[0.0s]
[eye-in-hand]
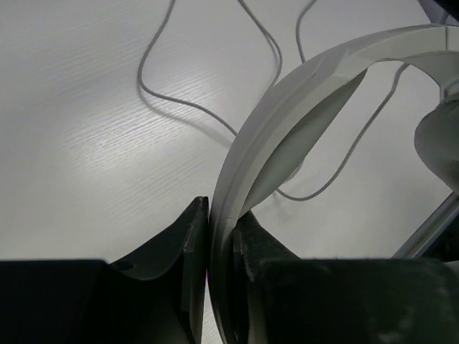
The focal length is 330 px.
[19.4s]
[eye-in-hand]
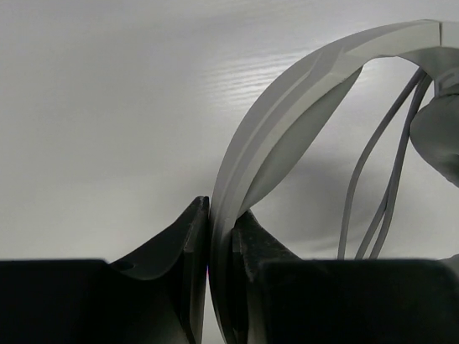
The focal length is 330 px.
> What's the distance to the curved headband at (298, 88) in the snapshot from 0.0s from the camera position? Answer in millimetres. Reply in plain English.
107 mm from the camera.
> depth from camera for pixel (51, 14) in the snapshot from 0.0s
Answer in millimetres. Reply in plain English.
I'd estimate 364 mm.
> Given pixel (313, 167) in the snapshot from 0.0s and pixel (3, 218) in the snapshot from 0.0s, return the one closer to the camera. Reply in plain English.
Pixel (3, 218) in the snapshot from 0.0s is the nearer one.
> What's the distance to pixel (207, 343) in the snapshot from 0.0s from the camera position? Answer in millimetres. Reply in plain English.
About 350 mm from the camera.
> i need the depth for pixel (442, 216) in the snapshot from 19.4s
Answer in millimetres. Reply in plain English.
301 mm, roughly.
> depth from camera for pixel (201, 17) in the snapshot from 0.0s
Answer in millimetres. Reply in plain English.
Looks like 437 mm.
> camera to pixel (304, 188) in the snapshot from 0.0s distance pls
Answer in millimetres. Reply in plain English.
Roughly 439 mm from the viewpoint.
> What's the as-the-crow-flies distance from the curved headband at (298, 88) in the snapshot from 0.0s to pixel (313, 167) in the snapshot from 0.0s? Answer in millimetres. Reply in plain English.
It comes to 358 mm.
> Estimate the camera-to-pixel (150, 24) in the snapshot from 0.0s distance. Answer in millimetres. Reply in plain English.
Depth: 407 mm.
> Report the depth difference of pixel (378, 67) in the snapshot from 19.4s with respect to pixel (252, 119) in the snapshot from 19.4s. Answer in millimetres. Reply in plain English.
By about 181 mm.
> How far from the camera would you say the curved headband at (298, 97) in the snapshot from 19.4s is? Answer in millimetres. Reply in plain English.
That's 103 mm.
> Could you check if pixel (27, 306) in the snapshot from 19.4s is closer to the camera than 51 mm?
Yes
